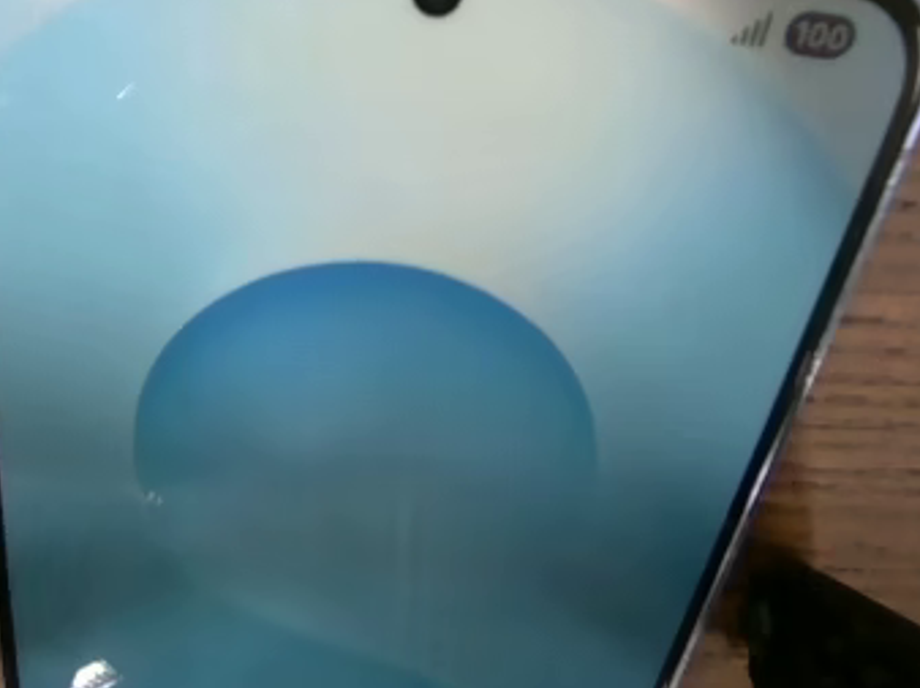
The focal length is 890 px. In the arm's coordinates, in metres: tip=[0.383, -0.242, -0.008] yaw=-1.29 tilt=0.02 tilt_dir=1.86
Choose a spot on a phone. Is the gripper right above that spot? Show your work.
Phone: at (425, 164)
Spot straight below the gripper: (349, 611)
Error right in the picture ≈ 0.005 m
Error up in the picture ≈ 0.051 m
Picture right, in the arm's axes = (cos(yaw), sin(yaw)) = (cos(-1.29), sin(-1.29)) = (0.277, -0.961)
Picture up, in the arm's axes = (-sin(yaw), cos(yaw)) = (0.961, 0.277)
Move = error right × picture right + error up × picture up = 0.005 × (0.277, -0.961) + 0.051 × (0.961, 0.277) = (0.050, 0.009) m
Goal = tip + move = (0.383, -0.242) + (0.050, 0.009) = (0.433, -0.233) m
Length of the move = √(0.050² + 0.009²) = 0.051 m
Lined up (within 0.02 m)? 0.051 ≥ 0.02, so no
